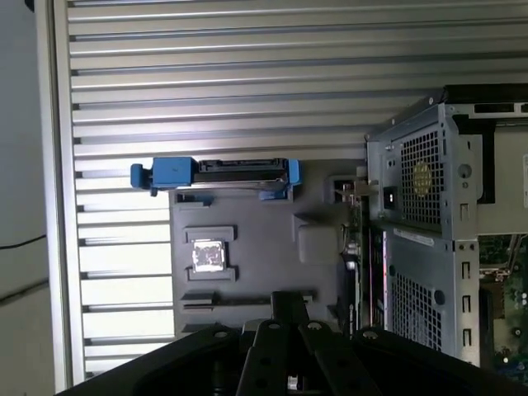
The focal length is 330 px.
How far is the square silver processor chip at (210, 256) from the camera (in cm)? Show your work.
Actual size: about 3.5 cm
Edges: (192, 256), (224, 256)
Apparent size = 224 - 192 = 32 px
Distance from the camera = focal length * actual size / apparent size = 330 * 3.5 / 32 = 36.1 cm
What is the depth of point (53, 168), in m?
0.37
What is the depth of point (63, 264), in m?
0.38
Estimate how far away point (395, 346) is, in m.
0.10
